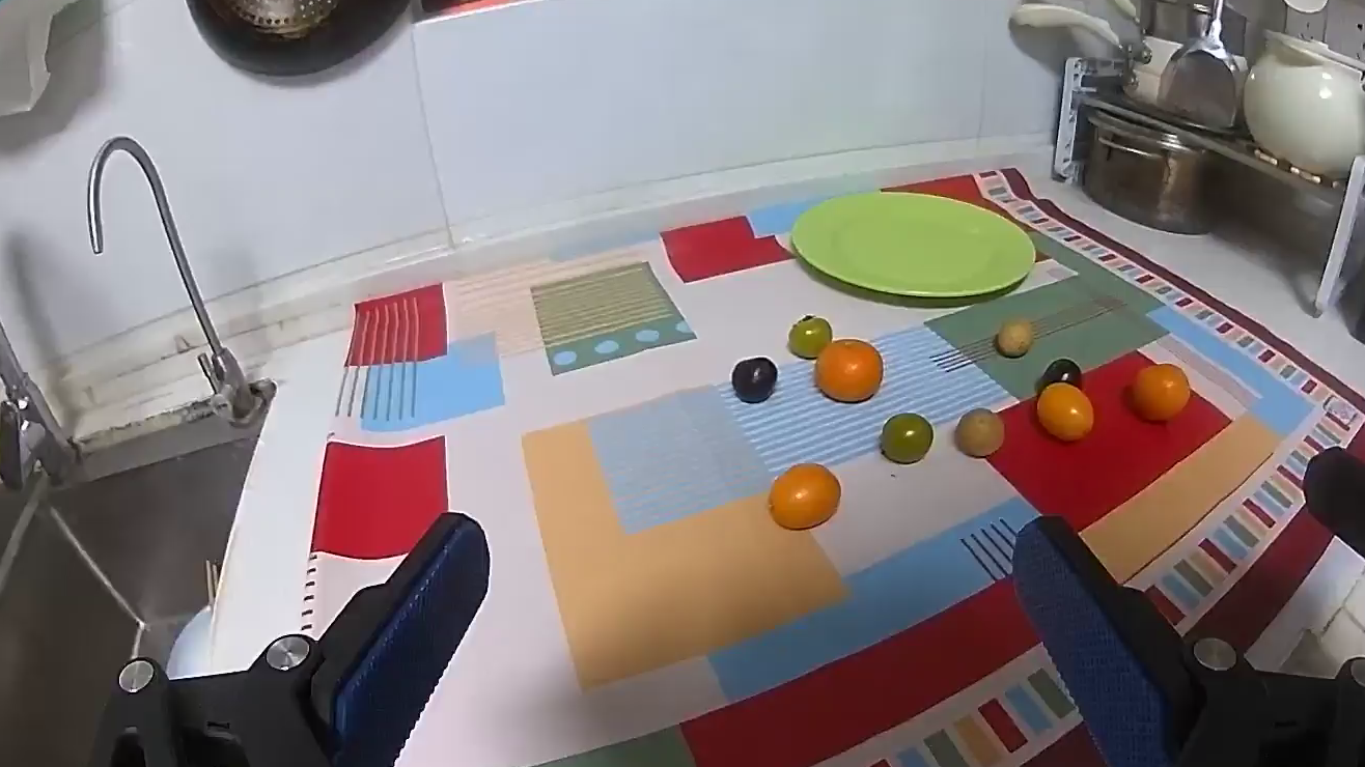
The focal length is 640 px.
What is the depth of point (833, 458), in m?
0.348
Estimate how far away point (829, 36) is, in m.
0.570
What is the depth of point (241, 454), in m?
0.361
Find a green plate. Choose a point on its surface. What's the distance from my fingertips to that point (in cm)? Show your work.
Where the fingertips would meet: pixel (748, 503), depth ≈ 13.1 cm
Green plate: pixel (904, 245), depth ≈ 56.8 cm
Ahead = object depth − fingertip depth = 56.8 − 13.1 = 43.7 cm
Right of the fingertips ≈ 14.2 cm
Down from the fingertips ≈ -11.9 cm
Total distance = √(ahead² + right² + down²) = √(43.7² + 14.2² + (-11.9)²) = 47.5 cm
